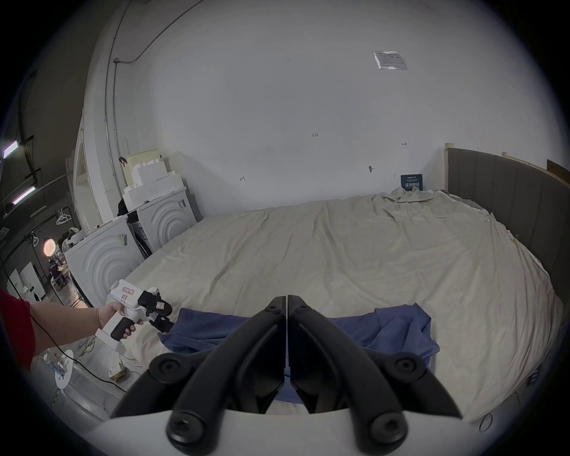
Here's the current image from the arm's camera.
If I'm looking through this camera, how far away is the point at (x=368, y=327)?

11 in.

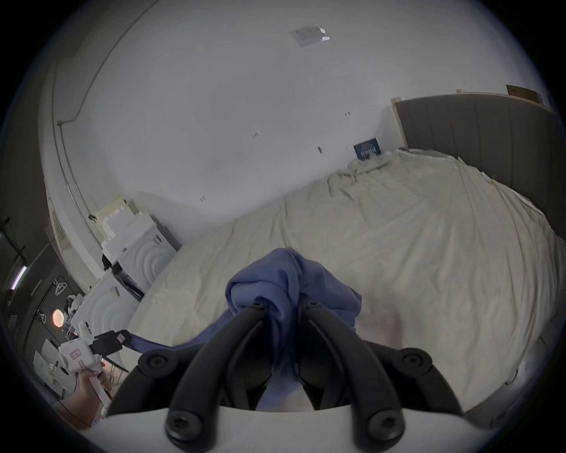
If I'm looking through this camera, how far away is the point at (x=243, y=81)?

32 in.

